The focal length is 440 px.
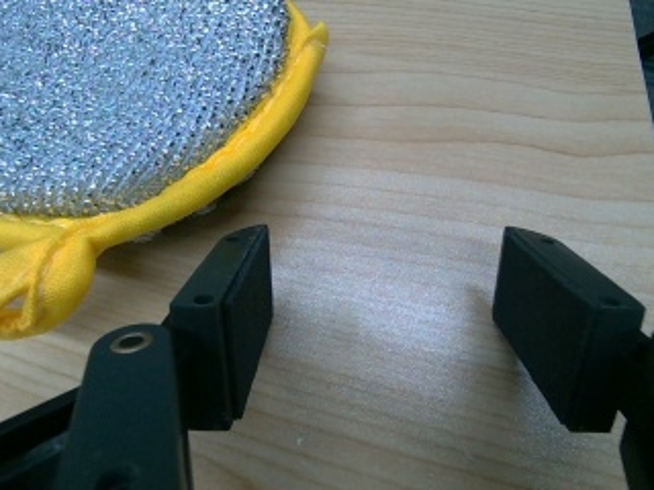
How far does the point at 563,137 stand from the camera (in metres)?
0.13

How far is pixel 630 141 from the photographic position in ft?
0.43

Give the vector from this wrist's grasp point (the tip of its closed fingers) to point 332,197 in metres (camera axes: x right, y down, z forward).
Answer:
(-0.013, -0.022, 0.012)

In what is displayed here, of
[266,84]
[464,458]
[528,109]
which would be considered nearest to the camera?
[464,458]

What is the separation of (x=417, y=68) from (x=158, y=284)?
0.352ft

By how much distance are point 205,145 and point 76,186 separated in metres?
0.03

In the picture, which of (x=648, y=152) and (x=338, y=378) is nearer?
(x=338, y=378)

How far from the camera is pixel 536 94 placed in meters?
0.14

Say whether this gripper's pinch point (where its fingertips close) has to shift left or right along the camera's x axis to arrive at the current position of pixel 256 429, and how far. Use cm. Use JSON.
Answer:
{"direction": "left", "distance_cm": 2.9}

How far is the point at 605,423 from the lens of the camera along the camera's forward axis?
0.07 metres

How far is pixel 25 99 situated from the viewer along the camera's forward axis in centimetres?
10.9

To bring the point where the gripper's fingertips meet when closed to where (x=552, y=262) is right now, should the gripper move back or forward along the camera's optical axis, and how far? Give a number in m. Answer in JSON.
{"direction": "back", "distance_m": 0.035}

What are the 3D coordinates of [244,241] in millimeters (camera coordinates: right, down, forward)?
(-16, -1, 88)

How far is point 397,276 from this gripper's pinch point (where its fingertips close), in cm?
0.4

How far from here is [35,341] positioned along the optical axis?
0.11m

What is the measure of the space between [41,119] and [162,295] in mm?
49

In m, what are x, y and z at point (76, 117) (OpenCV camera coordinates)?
(-0.058, -0.030, 0.106)

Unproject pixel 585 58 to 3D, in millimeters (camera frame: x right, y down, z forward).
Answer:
(90, -65, 149)

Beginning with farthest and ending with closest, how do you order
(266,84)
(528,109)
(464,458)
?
(528,109)
(266,84)
(464,458)

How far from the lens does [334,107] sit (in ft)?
0.46

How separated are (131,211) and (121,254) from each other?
0.03m

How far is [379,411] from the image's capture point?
97 mm

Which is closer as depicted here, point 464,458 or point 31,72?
point 464,458

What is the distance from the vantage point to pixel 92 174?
0.10m

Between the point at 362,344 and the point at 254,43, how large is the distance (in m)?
0.08

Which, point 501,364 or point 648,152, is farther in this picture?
point 648,152
